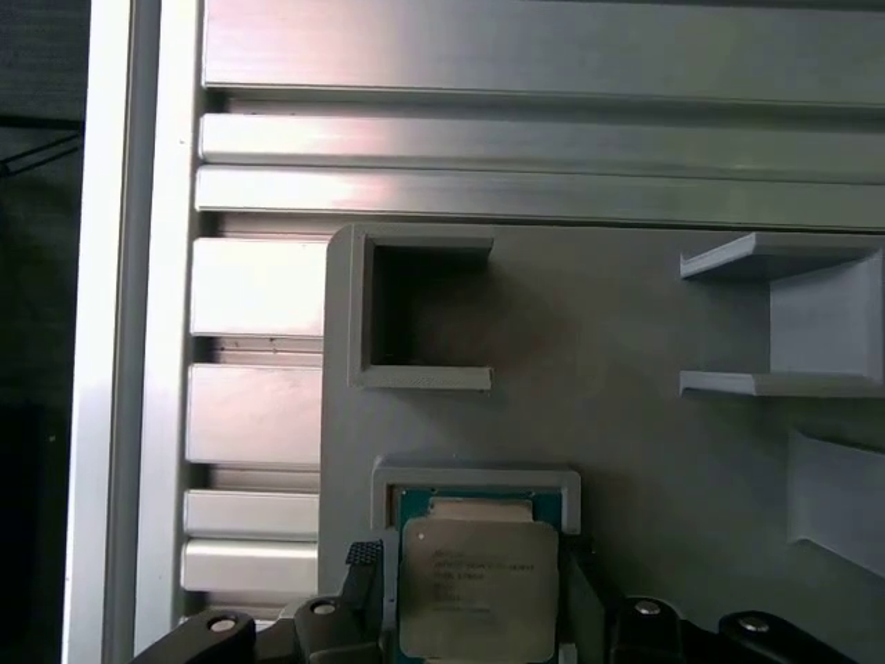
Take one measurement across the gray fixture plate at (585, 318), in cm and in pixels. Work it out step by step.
True size: about 14.0 cm
Edge pixels: (323, 430), (789, 446)
Apparent size = sqrt((789 - 323)^2 + (446 - 430)^2) = 466 px
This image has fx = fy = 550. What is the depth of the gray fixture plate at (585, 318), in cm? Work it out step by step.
Distance = focal length * true size / apparent size = 550 * 14.0 / 466 = 16.5 cm
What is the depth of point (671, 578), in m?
0.163
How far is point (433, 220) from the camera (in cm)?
17.4
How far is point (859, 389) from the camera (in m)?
0.126
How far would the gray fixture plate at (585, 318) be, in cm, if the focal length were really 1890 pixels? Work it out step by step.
Distance = focal length * true size / apparent size = 1890 * 14.0 / 466 = 56.8 cm
